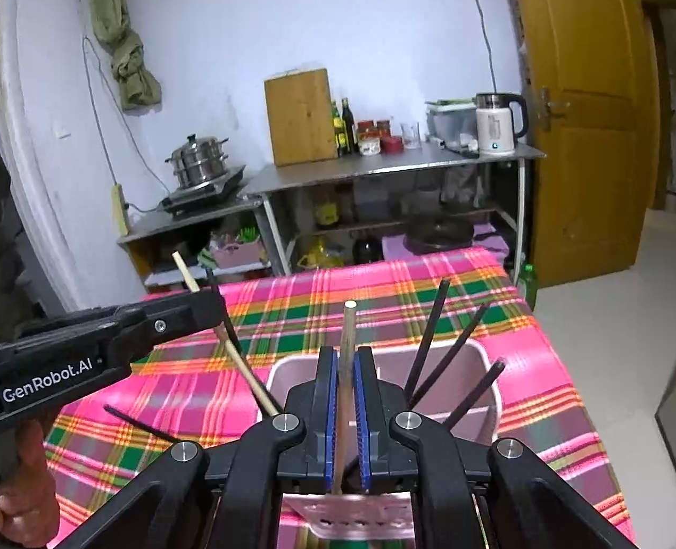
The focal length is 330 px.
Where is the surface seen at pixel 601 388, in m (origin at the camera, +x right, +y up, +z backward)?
(1.006, -0.435, -0.890)

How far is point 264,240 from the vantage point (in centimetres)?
128.5

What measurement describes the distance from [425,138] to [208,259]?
115.5 centimetres

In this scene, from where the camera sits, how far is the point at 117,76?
1.155m

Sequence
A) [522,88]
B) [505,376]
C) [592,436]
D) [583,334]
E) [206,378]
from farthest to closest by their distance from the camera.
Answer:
[522,88] → [583,334] → [206,378] → [505,376] → [592,436]

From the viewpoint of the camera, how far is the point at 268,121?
4.816 ft

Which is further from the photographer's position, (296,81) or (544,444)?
(296,81)

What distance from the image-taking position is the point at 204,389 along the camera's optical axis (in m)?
0.400

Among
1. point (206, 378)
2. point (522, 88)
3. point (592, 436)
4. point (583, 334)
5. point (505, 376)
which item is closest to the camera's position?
point (592, 436)

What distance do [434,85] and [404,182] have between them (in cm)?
51.3

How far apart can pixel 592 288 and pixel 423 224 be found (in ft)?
3.287

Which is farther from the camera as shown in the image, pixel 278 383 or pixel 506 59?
pixel 506 59

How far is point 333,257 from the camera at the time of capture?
1667 millimetres

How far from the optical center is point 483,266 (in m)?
0.529

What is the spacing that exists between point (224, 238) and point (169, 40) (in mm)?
1142

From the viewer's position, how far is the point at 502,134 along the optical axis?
1009mm

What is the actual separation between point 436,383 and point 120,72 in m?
1.837

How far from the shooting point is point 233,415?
355mm

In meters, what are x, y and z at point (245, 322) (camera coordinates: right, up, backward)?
(-0.153, -0.079, -0.522)

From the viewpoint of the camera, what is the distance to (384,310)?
0.482 m

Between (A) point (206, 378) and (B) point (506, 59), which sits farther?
(B) point (506, 59)

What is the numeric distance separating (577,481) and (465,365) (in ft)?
0.582

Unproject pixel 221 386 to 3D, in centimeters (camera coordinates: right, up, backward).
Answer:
(-15.6, -14.9, -40.0)
